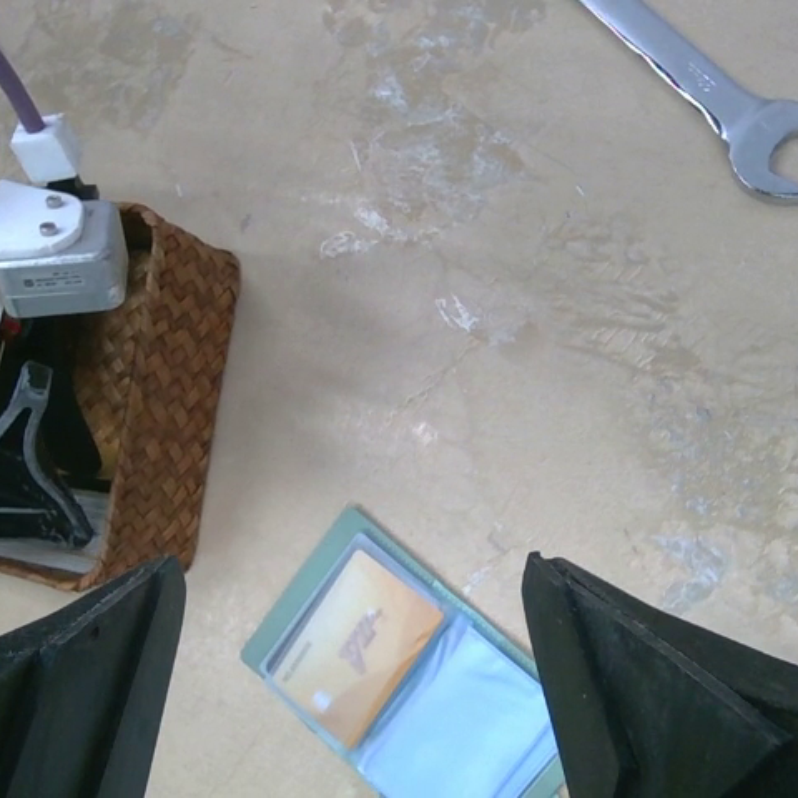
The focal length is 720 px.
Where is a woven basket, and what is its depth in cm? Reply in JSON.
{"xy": [152, 348], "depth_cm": 34.7}
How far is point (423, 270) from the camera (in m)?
0.38
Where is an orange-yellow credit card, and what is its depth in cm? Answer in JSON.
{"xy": [353, 649], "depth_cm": 36.1}
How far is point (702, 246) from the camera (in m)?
0.33
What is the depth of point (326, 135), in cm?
40.7
